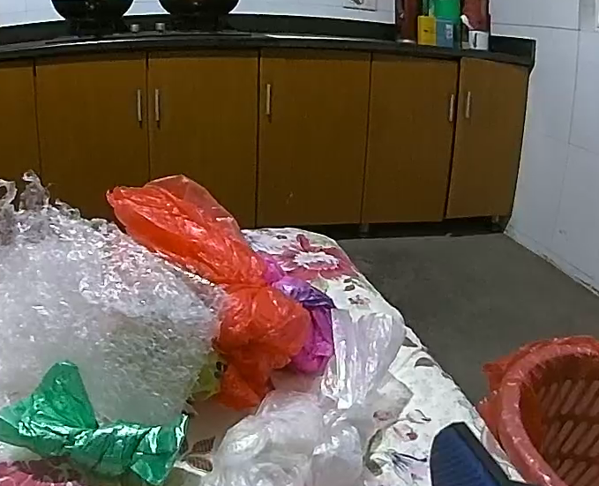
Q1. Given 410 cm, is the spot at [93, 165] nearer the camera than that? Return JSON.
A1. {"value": true}

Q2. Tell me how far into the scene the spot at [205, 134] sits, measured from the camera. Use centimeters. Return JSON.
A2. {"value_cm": 184}

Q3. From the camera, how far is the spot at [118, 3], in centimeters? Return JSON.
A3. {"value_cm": 179}

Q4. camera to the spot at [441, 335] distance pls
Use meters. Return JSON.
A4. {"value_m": 1.52}

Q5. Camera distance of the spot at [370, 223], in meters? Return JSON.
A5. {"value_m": 2.16}

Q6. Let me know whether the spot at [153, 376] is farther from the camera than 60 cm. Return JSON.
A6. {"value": false}

